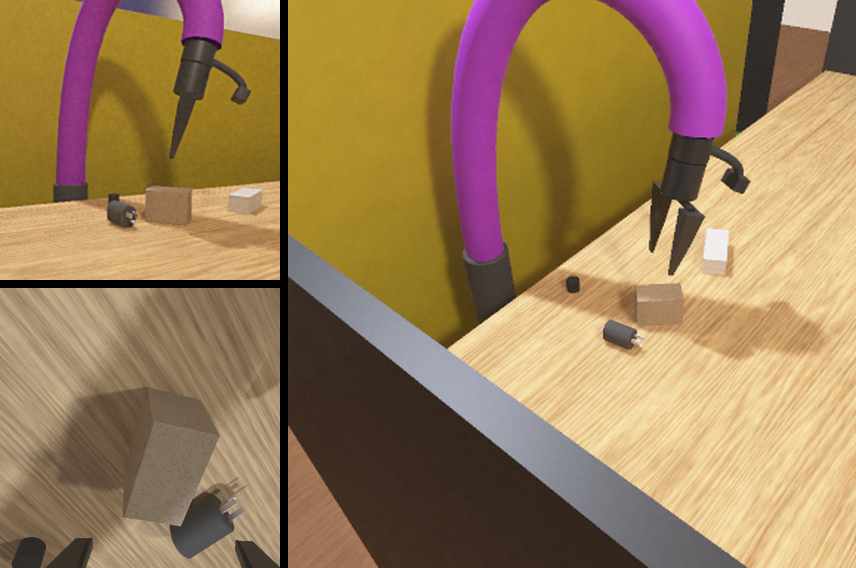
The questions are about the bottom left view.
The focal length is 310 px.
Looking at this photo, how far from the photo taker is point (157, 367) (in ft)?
0.714

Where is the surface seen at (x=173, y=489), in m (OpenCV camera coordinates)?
(0.022, 0.040, 0.197)

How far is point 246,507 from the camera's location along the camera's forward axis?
283 millimetres

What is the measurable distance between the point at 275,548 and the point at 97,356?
0.861 feet

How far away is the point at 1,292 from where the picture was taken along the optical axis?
0.632ft

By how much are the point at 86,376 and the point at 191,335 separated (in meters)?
0.079

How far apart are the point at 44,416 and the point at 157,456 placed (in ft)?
0.323

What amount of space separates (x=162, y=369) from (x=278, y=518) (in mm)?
191

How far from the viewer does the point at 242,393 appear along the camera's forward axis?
229 millimetres

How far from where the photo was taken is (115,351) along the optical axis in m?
0.212

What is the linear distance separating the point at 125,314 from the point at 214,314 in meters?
0.059

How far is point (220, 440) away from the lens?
0.248 m

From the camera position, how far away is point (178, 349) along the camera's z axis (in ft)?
0.696

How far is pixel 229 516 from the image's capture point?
0.846 ft

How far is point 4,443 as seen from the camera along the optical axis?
0.242 meters

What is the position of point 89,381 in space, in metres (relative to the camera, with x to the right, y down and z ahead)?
(-0.036, -0.033, 0.221)

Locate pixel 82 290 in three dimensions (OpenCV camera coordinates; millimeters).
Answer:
(-36, -86, 193)

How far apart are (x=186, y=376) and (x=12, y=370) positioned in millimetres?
122
